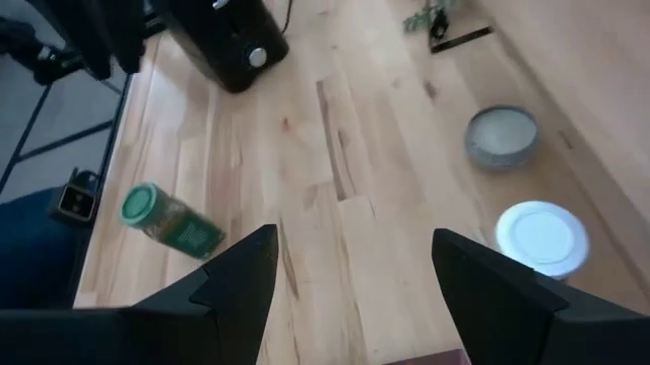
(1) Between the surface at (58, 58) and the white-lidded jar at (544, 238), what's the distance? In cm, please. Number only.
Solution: 97.6
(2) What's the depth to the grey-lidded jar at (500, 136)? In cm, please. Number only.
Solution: 30.0
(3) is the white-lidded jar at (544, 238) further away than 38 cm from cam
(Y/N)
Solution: N
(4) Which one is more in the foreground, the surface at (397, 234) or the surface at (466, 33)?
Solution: surface at (397, 234)
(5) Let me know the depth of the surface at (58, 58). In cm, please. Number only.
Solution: 74.2
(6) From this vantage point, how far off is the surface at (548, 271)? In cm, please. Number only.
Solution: 17.3
